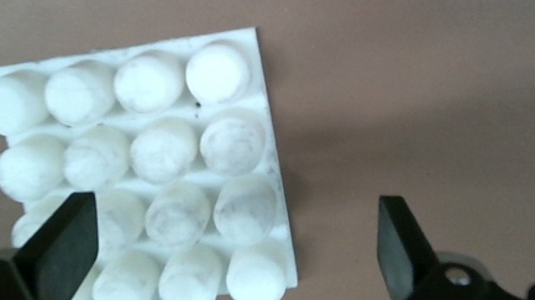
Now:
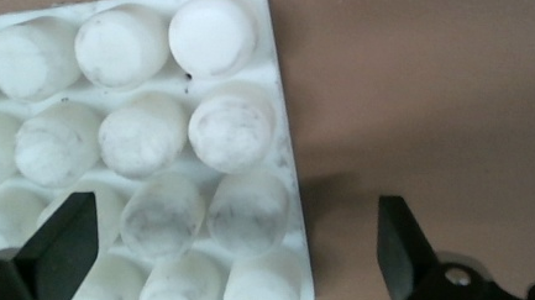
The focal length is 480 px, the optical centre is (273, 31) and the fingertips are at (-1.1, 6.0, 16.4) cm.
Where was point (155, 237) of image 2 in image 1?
[173, 230]
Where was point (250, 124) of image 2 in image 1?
[246, 139]
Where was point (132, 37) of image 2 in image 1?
[159, 75]
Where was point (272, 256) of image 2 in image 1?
[264, 244]
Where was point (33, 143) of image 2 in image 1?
[80, 158]
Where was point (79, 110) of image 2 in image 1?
[113, 132]
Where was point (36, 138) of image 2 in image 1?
[82, 154]
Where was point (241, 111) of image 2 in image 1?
[240, 130]
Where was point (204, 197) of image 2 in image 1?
[210, 198]
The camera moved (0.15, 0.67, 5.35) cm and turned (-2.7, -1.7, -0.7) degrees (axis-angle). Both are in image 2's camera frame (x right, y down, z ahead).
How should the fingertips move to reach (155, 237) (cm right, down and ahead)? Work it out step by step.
Same point in image 1: (173, 230)
Lens distortion: small
Without the rotation = (173, 230) rotated by (2.7, 1.7, 0.7) degrees = (187, 202)
Disparity in y = 202 - 237 = -35 px
Pixels from centre = 202 - 31 = 171 px
Depth = (focal length * move down - pixels from centre * move ahead) / disparity = (480 * 0.67 - 171 * 5.35) / (-35) = (321.6 - 914.85) / (-35) = -593.25 / (-35) = 16.9 cm
Right of the camera = (x - centre x) * depth / focal length = (155 - 273) * 16.9 / 480 = -4.2 cm
Down from the camera = (y - centre y) * depth / focal length = (237 - 31) * 16.9 / 480 = 7.3 cm
From the fingertips = (right, down, depth) - fingertips = (-4.2, 7.3, 16.9) - (-1.1, 6.0, 16.4) = (-3.1, 1.3, 0.5) cm
If I closed now, would that point be between the fingertips? maybe
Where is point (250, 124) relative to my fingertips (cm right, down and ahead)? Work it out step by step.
Same point in image 1: (246, 139)
Lens distortion: small
Without the rotation = (246, 139) rotated by (2.7, 1.7, 0.7) degrees = (259, 115)
Disparity in x = 259 - 250 = 9 px, too small to triangulate
Depth by eye ~ 15.3 cm
Right of the camera = (x - centre x) * depth / focal length = (250 - 273) * 15.3 / 480 = -0.7 cm
Down from the camera = (y - centre y) * depth / focal length = (124 - 31) * 15.3 / 480 = 3.0 cm
From the fingertips = (right, down, depth) - fingertips = (-0.7, 3.0, 15.3) - (-1.1, 6.0, 16.4) = (0.4, -3.0, -1.1) cm
If I closed now, would that point be between the fingertips? no
